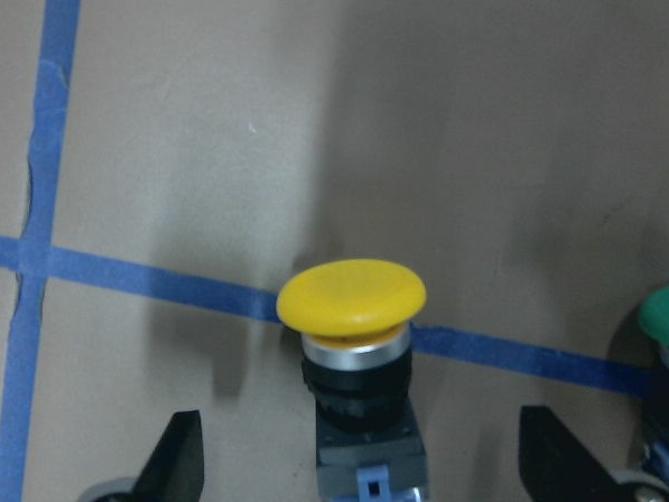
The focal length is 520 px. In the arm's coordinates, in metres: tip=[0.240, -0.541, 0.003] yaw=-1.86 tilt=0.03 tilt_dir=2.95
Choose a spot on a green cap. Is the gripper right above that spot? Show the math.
Green cap: pixel (650, 312)
Where the gripper would land: (355, 421)
Error right in the image ≈ 0.085 m
Error up in the image ≈ 0.035 m
Image right, in the arm's axes = (cos(yaw), sin(yaw)) = (cos(-1.86), sin(-1.86)) = (-0.285, -0.958)
Image up, in the arm's axes = (-sin(yaw), cos(yaw)) = (0.958, -0.285)
Move = error right × image right + error up × image up = 0.085 × (-0.285, -0.958) + 0.035 × (0.958, -0.285) = (0.009, -0.091) m
New position = tip + move = (0.240, -0.541) + (0.009, -0.091) = (0.249, -0.632) m
Length of the move = √(0.009² + (-0.091)²) = 0.091 m
Lined up (within 0.02 m)? 0.091 ≥ 0.02, so no
